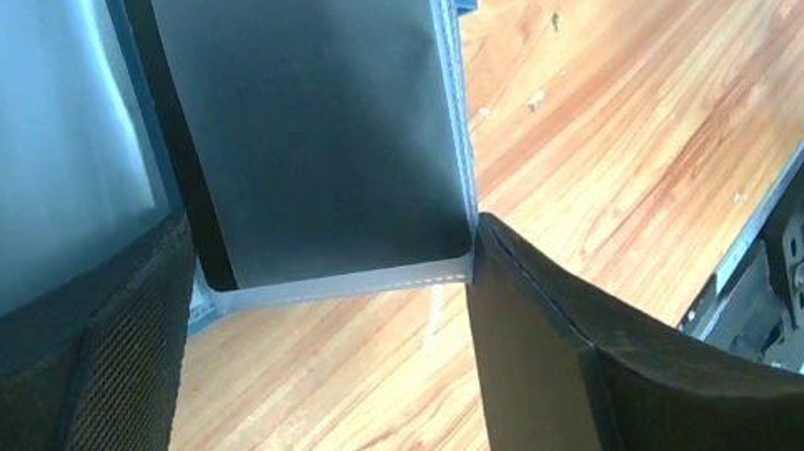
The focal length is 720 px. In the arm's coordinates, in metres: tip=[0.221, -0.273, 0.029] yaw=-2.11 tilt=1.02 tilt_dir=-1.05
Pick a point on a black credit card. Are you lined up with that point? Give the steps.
Black credit card: at (288, 40)
Where the gripper would land if it went straight down: (337, 219)
Gap right in the picture: about -0.020 m
Gap up in the picture: about 0.035 m
Picture right, in the arm's axes = (cos(yaw), sin(yaw)) = (cos(-2.11), sin(-2.11)) = (-0.513, -0.858)
Picture up, in the arm's axes = (-sin(yaw), cos(yaw)) = (0.858, -0.513)
Move = gap right * picture right + gap up * picture up = -0.020 * (-0.513, -0.858) + 0.035 * (0.858, -0.513) = (0.040, -0.001) m
New position = tip + move = (0.221, -0.273) + (0.040, -0.001) = (0.261, -0.274) m
Distance to move = sqrt(0.040^2 + (-0.001)^2) = 0.040 m
Lined up (within 0.02 m)? 0.040 >= 0.02, so no
